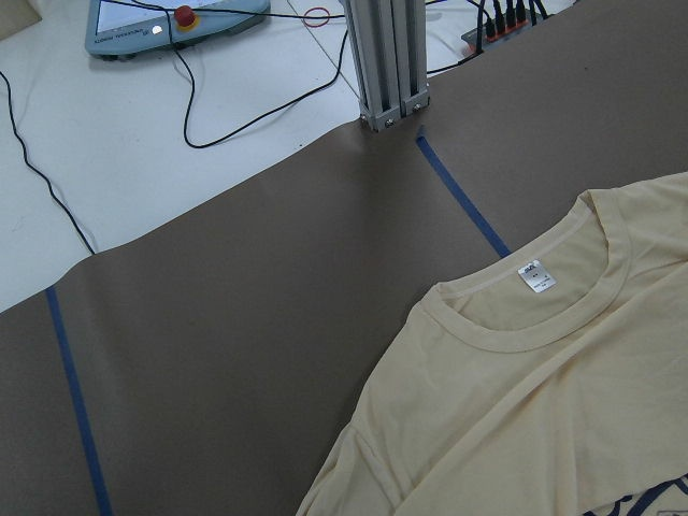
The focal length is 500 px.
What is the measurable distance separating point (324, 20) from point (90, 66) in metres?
0.379

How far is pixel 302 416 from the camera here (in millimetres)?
413

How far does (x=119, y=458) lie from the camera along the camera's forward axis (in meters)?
0.423

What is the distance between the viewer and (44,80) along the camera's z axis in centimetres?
79.5

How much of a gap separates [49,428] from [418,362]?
334mm

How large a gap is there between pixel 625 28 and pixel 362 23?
31.0cm

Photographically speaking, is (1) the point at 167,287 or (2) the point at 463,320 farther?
(1) the point at 167,287

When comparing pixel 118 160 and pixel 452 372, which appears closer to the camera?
pixel 452 372

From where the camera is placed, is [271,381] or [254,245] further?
[254,245]

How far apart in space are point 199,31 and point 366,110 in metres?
0.391

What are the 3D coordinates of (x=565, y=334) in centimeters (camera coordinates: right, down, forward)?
(17.9, 6.4, 40.4)

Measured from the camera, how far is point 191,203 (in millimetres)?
648

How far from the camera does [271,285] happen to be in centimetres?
46.6

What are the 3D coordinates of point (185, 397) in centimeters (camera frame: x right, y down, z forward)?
(-14.0, 12.4, 43.6)

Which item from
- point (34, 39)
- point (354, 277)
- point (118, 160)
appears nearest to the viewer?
point (354, 277)

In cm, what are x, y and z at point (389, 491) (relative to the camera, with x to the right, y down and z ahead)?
(3.4, 17.9, 37.8)

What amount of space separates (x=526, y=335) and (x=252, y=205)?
287mm

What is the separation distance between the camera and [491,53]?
0.535 m

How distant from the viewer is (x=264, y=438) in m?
0.411

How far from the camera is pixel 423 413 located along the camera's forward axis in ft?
1.304

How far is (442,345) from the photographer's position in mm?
416

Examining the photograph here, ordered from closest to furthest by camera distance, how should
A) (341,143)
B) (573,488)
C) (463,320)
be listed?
(573,488)
(463,320)
(341,143)

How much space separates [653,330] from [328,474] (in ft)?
0.921
